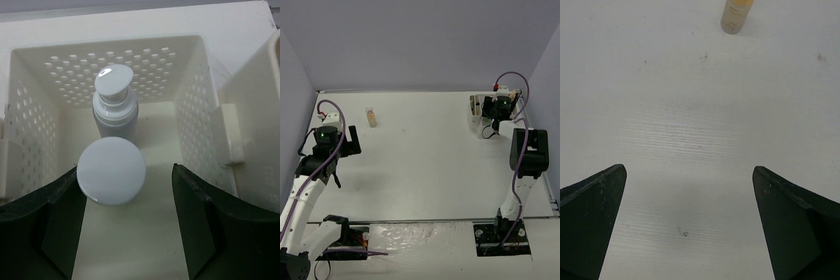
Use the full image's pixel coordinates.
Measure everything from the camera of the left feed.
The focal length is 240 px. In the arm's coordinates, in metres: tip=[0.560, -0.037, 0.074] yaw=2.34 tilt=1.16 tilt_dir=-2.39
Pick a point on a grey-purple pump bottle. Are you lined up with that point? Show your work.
Grey-purple pump bottle: at (114, 102)
Going straight down, the gripper lands at: (129, 169)
Error right in the image ≈ -0.008 m
Error up in the image ≈ 0.031 m
Image right, in the arm's axes = (cos(yaw), sin(yaw)) = (cos(2.34), sin(2.34)) = (-0.696, 0.718)
Image up, in the arm's axes = (-sin(yaw), cos(yaw)) = (-0.718, -0.696)
Move = error right · image right + error up · image up = -0.008 · (-0.696, 0.718) + 0.031 · (-0.718, -0.696) = (-0.017, -0.027) m
New position = tip + move = (0.560, -0.037) + (-0.017, -0.027) = (0.543, -0.064) m
Length of the move = √((-0.017)² + (-0.027)²) = 0.032 m
Lined up (within 0.02 m)? 0.032 ≥ 0.02, so no
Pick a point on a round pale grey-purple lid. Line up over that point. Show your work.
Round pale grey-purple lid: at (112, 170)
Going straight down, the gripper lands at: (129, 169)
Error right in the image ≈ -0.008 m
Error up in the image ≈ -0.008 m
Image right, in the arm's axes = (cos(yaw), sin(yaw)) = (cos(2.34), sin(2.34)) = (-0.696, 0.718)
Image up, in the arm's axes = (-sin(yaw), cos(yaw)) = (-0.718, -0.696)
Move = error right · image right + error up · image up = -0.008 · (-0.696, 0.718) + (-0.008) · (-0.718, -0.696) = (0.011, 0.000) m
New position = tip + move = (0.560, -0.037) + (0.011, 0.000) = (0.571, -0.037) m
Length of the move = √(0.011² + 0.000²) = 0.011 m
Lined up already (within 0.02 m)? 0.011 < 0.02, so yes
